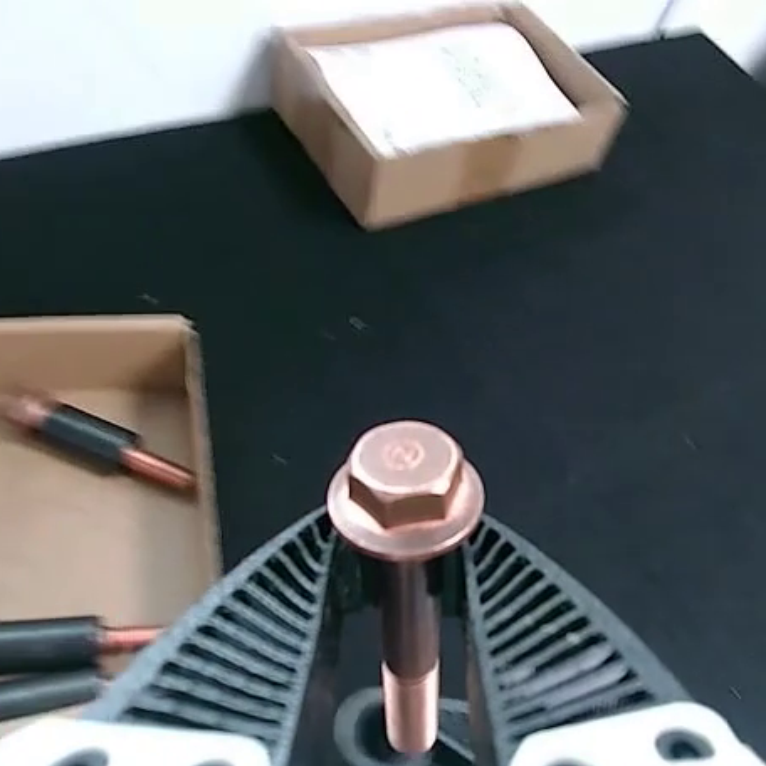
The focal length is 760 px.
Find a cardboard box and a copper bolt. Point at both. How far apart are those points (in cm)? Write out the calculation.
Cardboard box: at (382, 192), depth ≈ 45.6 cm
Copper bolt: at (405, 503), depth ≈ 11.0 cm
Difference in the image plane ≈ 14.9 cm
Depth difference = 45.6 - 11.0 = 34.6 cm
Distance = √(difference in the image plane² + depth difference²) = √(14.9² + 34.6²) = 37.7 cm
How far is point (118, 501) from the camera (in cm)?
34.2
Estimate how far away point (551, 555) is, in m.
0.366
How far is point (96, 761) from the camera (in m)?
0.074
